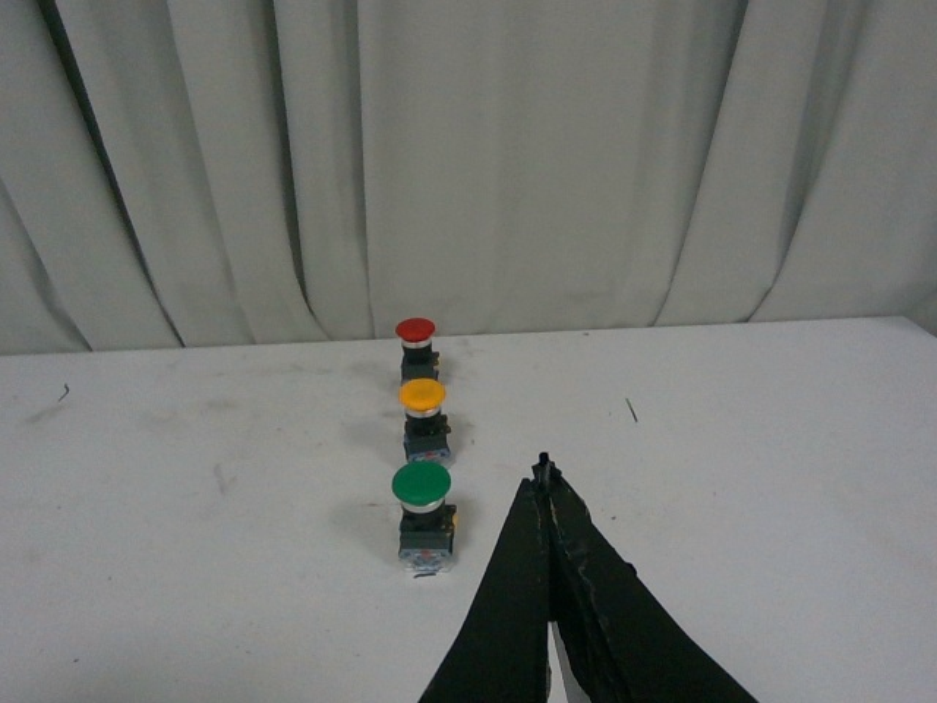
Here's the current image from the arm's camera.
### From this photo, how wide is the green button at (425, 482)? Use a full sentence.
From the image, the width of the green button at (425, 482) is estimated at 0.036 m.

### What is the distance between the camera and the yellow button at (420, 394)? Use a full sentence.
The distance from the camera to the yellow button at (420, 394) is 0.463 m.

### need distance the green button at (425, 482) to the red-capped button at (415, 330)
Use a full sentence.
The Euclidean distance from the green button at (425, 482) to the red-capped button at (415, 330) measures 0.214 m.

